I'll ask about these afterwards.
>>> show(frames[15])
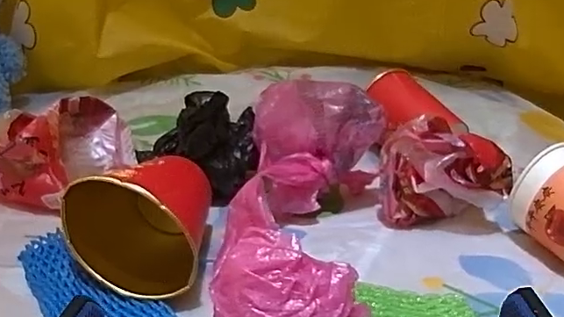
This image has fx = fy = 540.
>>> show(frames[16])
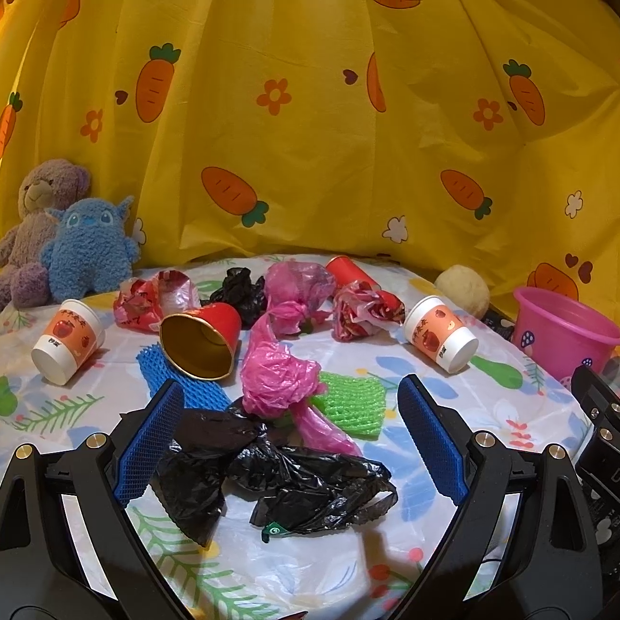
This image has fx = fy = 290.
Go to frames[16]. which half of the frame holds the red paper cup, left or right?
Left

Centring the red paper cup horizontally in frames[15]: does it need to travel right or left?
Right

